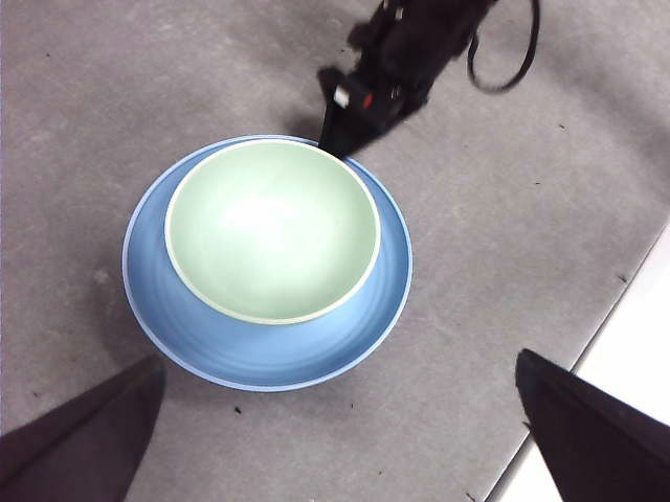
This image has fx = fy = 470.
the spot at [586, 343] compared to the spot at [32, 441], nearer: the spot at [32, 441]
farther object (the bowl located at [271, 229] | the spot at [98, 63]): the spot at [98, 63]
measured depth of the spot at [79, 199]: 14 inches
